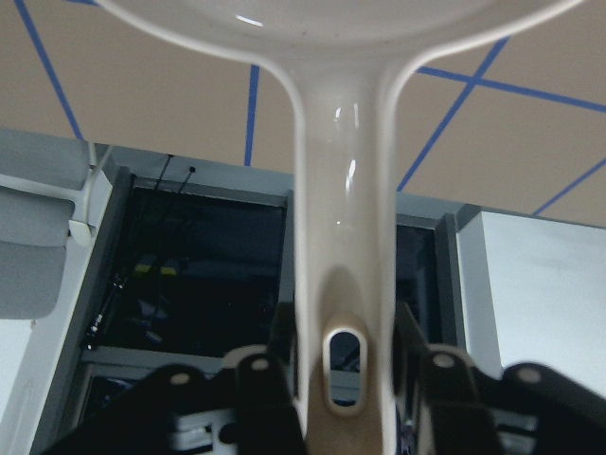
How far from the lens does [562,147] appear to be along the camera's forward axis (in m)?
0.561

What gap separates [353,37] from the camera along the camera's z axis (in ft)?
0.542

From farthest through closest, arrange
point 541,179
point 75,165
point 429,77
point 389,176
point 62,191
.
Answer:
point 62,191, point 75,165, point 541,179, point 429,77, point 389,176

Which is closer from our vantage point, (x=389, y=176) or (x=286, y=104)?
(x=389, y=176)

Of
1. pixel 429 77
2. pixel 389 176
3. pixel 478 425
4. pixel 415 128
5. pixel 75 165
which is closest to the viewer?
pixel 478 425

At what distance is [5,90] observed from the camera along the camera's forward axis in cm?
54.3

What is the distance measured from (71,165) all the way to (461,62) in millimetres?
1333

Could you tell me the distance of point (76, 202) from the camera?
1586 mm

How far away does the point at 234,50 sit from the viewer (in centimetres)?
15.5

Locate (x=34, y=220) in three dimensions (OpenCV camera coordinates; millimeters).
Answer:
(-931, -21, 1492)

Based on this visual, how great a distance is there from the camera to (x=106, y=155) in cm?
159.8

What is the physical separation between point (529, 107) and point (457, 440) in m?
0.519

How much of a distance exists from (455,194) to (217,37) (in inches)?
22.39

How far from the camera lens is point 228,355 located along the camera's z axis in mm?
112

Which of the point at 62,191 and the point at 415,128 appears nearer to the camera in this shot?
the point at 415,128

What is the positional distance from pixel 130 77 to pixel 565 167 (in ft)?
1.883

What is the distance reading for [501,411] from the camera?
0.328 ft

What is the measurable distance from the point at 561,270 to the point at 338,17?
190.4cm

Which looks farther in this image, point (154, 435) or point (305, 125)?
point (305, 125)

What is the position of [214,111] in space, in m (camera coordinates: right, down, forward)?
(-0.117, -0.145, 0.553)

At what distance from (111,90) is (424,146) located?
1.317 feet

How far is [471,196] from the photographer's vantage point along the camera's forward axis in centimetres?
66.7

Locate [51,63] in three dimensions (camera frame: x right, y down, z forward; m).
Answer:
(-0.295, -0.187, 0.503)
